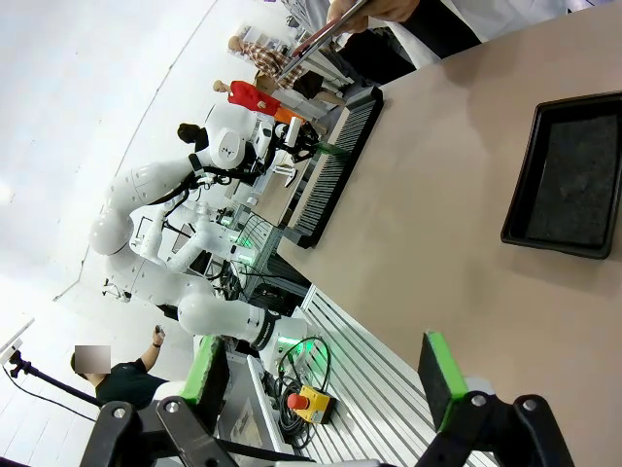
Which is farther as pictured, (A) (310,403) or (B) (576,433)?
(A) (310,403)

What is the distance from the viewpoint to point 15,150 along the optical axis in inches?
146.92

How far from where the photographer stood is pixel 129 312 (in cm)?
477.0

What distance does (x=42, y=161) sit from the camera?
13.023 feet

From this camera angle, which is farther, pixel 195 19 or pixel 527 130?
pixel 195 19

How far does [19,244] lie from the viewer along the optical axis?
4166 mm

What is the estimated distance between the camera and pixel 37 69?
3.469 m

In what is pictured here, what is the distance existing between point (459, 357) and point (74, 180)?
542.7 centimetres

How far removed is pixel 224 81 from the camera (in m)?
4.447

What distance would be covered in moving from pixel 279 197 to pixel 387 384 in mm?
1739

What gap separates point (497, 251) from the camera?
0.389m

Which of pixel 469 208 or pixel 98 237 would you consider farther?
pixel 98 237

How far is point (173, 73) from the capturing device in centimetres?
419.7

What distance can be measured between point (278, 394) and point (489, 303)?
0.834 metres

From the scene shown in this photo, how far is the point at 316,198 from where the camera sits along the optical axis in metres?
0.999

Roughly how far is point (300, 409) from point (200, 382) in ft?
2.422

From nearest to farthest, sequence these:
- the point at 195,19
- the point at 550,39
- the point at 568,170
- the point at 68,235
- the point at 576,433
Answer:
the point at 576,433
the point at 568,170
the point at 550,39
the point at 195,19
the point at 68,235

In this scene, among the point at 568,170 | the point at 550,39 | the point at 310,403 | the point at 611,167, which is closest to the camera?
the point at 611,167

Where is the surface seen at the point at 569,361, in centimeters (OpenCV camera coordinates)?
(23.6, 11.1, 24.7)

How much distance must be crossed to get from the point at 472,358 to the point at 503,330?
0.050 meters

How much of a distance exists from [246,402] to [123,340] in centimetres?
369.7

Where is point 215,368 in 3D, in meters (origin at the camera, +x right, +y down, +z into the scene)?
(-0.037, 0.048, 0.124)

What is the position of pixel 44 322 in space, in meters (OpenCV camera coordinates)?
(-3.190, 0.972, 3.225)
